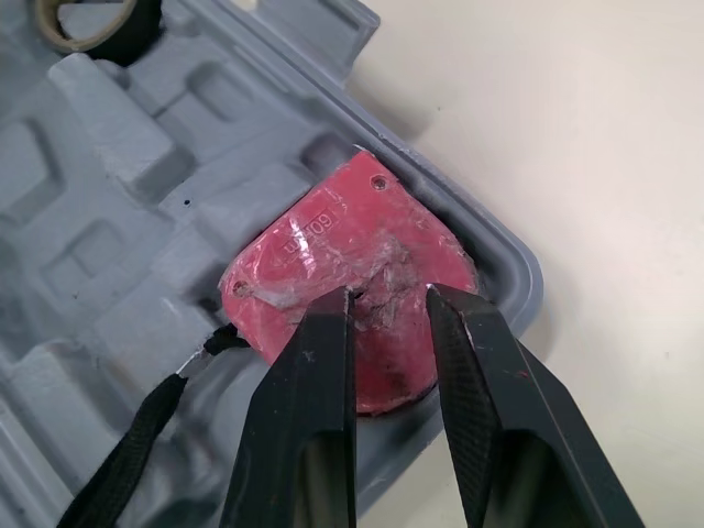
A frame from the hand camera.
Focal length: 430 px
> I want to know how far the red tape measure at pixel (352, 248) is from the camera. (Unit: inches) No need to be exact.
Its depth is about 4 in.
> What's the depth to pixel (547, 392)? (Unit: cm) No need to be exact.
6 cm, roughly.
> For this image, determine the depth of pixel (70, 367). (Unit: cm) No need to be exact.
Its depth is about 11 cm.
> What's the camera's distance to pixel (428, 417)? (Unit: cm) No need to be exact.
Roughly 10 cm from the viewpoint.
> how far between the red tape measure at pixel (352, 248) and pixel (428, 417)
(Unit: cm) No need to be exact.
Around 4 cm.
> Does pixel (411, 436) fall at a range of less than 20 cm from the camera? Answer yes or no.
Yes
